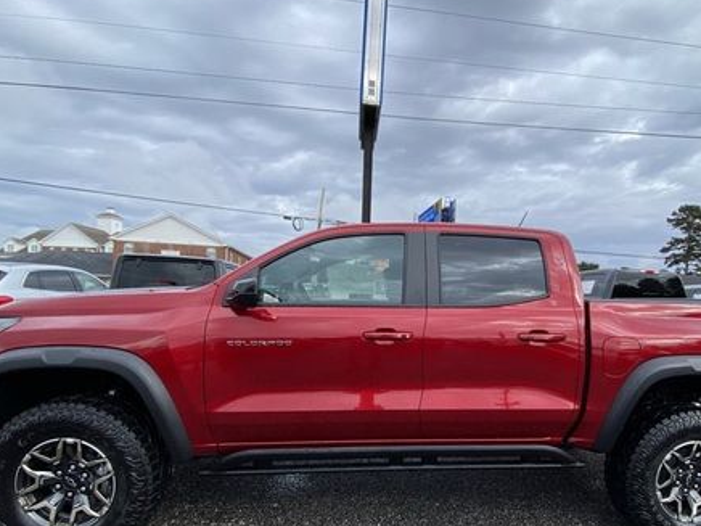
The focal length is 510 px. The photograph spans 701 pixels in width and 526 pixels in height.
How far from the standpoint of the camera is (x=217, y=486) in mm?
3617

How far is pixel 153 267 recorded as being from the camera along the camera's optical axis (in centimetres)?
719

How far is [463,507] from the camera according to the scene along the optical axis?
3160mm

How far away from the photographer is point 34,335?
284 cm

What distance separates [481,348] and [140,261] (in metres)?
5.61

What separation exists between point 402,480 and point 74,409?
2.18m

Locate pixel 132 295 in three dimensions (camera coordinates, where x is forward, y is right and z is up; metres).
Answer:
(3.01, -1.20, -0.20)

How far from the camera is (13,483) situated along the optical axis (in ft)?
8.94

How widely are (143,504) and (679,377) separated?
3026 millimetres

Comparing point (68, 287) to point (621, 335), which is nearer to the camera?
point (621, 335)

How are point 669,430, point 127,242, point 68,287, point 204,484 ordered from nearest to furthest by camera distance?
point 669,430 → point 204,484 → point 68,287 → point 127,242

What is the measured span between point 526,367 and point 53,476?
257cm

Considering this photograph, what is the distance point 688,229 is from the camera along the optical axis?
4441 centimetres

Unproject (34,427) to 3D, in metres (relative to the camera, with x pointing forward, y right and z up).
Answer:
(2.72, -1.58, -0.84)

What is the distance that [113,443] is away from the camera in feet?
8.82

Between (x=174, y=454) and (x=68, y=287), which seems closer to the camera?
(x=174, y=454)

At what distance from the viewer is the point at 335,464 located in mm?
2733

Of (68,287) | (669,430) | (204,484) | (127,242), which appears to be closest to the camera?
(669,430)

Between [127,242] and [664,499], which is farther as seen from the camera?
[127,242]

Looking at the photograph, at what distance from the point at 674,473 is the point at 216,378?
262 cm

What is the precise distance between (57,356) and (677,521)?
3.47m

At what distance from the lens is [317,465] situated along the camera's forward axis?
2706mm

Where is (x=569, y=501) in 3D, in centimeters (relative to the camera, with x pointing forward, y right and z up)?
(324, 150, -163)
